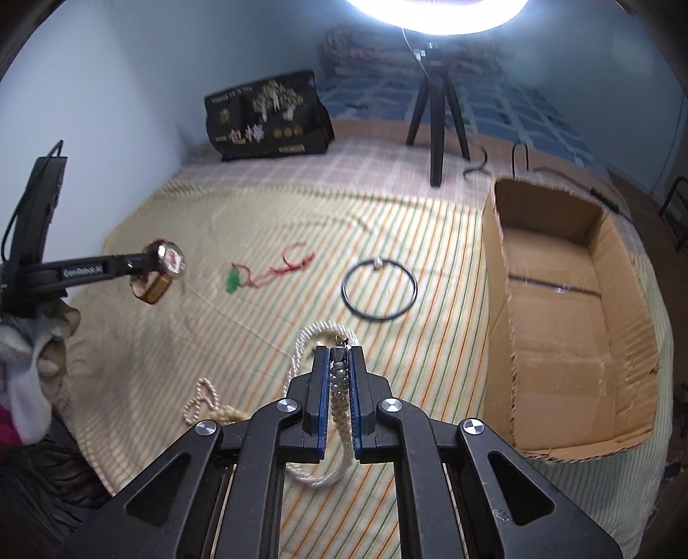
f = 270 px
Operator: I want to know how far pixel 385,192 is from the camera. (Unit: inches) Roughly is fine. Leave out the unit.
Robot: 13
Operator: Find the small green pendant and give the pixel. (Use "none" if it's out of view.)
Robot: 233,279
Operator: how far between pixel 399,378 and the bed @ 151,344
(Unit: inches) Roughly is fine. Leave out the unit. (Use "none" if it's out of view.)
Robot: 11
